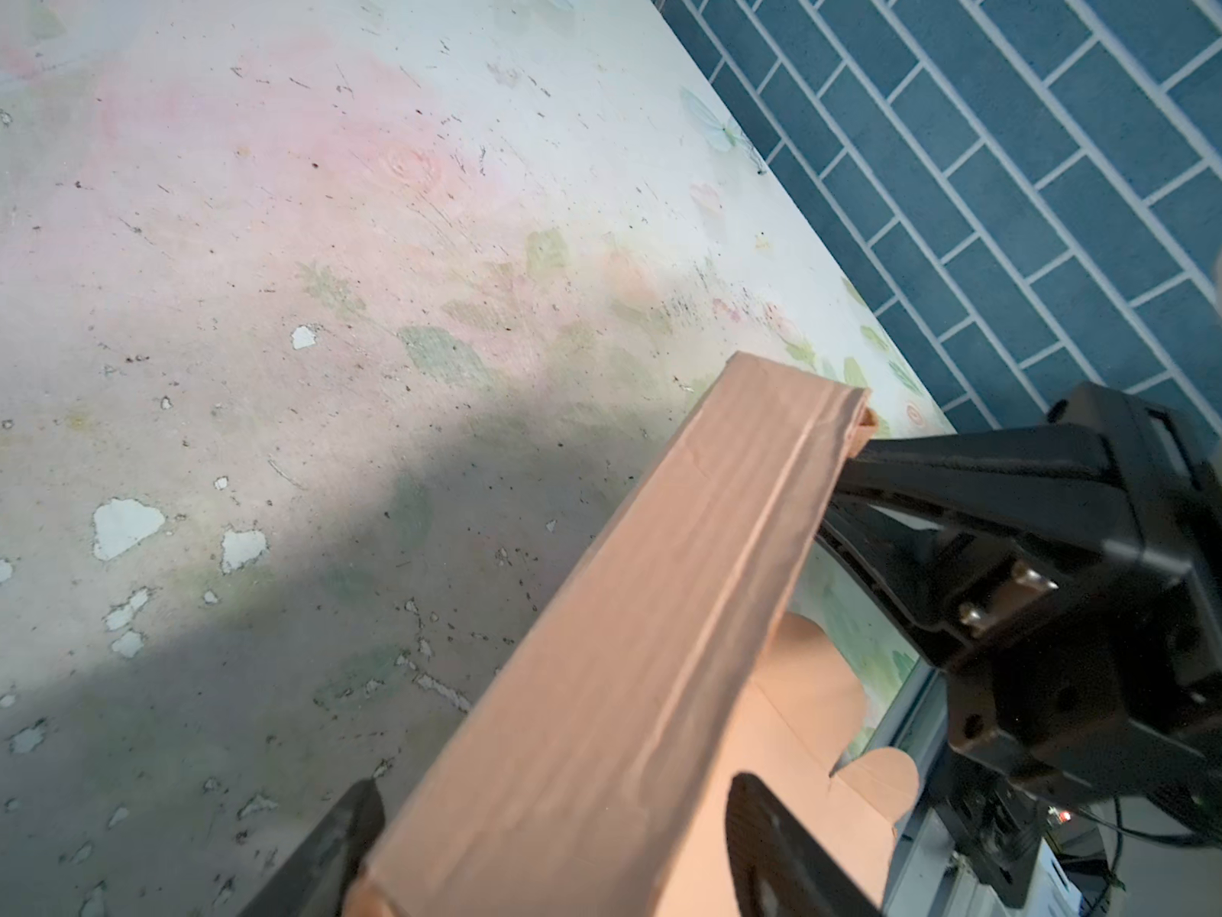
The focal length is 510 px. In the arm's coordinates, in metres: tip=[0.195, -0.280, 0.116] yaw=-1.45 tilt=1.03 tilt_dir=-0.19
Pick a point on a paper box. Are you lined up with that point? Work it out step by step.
Paper box: pixel (564, 813)
Where the gripper would land if lowered straight down: (547, 800)
Error right in the picture ≈ -0.004 m
Error up in the picture ≈ -0.002 m
Picture right, in the arm's axes = (cos(yaw), sin(yaw)) = (cos(-1.45), sin(-1.45)) = (0.121, -0.993)
Picture up, in the arm's axes = (-sin(yaw), cos(yaw)) = (0.993, 0.121)
Move = error right × picture right + error up × picture up = -0.004 × (0.121, -0.993) + (-0.002) × (0.993, 0.121) = (-0.002, 0.004) m
Goal = tip + move = (0.195, -0.280) + (-0.002, 0.004) = (0.193, -0.276) m
Length of the move = √((-0.002)² + 0.004²) = 0.004 m
Lined up (within 0.02 m)? 0.004 < 0.02, so yes
